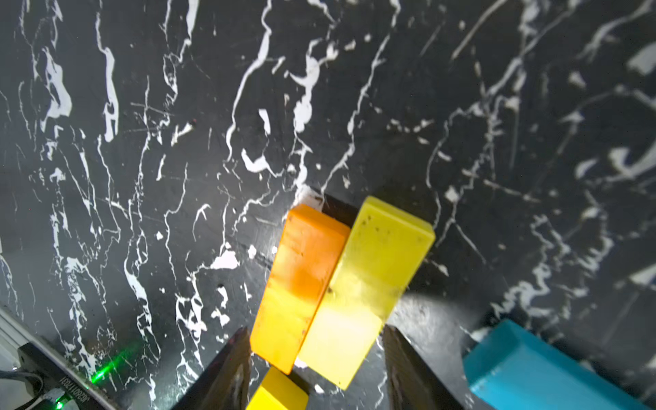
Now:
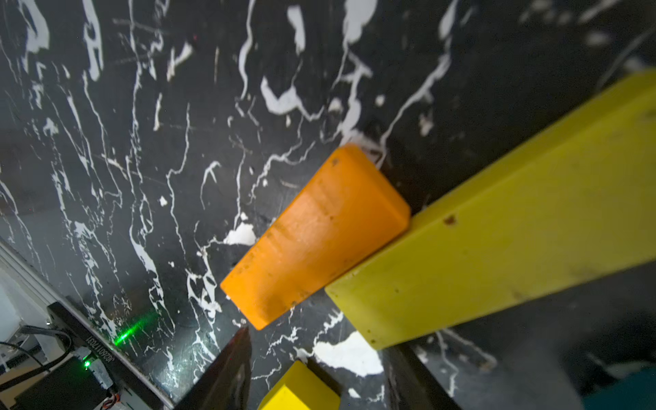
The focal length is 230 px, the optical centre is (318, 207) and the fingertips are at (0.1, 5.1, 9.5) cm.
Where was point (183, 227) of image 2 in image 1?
[176, 256]
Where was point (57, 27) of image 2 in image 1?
[79, 102]
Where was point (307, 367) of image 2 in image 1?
[280, 372]
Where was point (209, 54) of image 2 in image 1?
[204, 131]
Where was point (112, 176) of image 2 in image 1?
[114, 216]
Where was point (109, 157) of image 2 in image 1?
[113, 200]
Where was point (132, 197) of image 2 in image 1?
[130, 233]
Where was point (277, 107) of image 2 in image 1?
[253, 167]
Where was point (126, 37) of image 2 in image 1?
[140, 115]
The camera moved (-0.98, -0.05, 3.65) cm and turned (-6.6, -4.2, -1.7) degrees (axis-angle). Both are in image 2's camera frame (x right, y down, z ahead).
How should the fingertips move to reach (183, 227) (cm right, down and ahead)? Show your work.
Same point in image 1: (176, 256)
Lens distortion: small
Without the rotation = (176, 256) rotated by (6.6, 4.2, 1.7) degrees = (199, 224)
Shift in x = 199 - 183 = 16 px
Pixels from centre = 199 - 318 = -119 px
Depth = (focal length × move right - pixels from centre × move ahead) / shift = (230 × (-0.98) - (-119) × 3.65) / 16 = (-225.4 - (-434.35)) / 16 = 208.95 / 16 = 13.1 cm
Right of the camera = (x - centre x) × depth / focal length = (183 - 318) × 13.1 / 230 = -7.7 cm
Down from the camera = (y - centre y) × depth / focal length = (227 - 207) × 13.1 / 230 = 1.1 cm
From the fingertips = (right, down, depth) - fingertips = (-7.7, 1.1, 13.1) - (0.1, 5.1, 9.5) = (-7.8, -4.0, 3.6) cm
Is that point where the fingertips would close? no
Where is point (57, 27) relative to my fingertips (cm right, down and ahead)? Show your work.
Same point in image 1: (79, 102)
Lens distortion: small
Without the rotation = (79, 102) rotated by (6.6, 4.2, 1.7) degrees = (102, 70)
Shift in x = 102 - 57 = 45 px
Pixels from centre = 102 - 318 = -216 px
Depth = (focal length × move right - pixels from centre × move ahead) / shift = (230 × (-0.98) - (-216) × 3.65) / 45 = (-225.4 - (-788.4)) / 45 = 563 / 45 = 12.5 cm
Right of the camera ≈ -14.2 cm
Down from the camera ≈ -9.2 cm
From the fingertips = (right, down, depth) - fingertips = (-14.2, -9.2, 12.5) - (0.1, 5.1, 9.5) = (-14.3, -14.3, 3.0) cm
Is that point where the fingertips would close? no
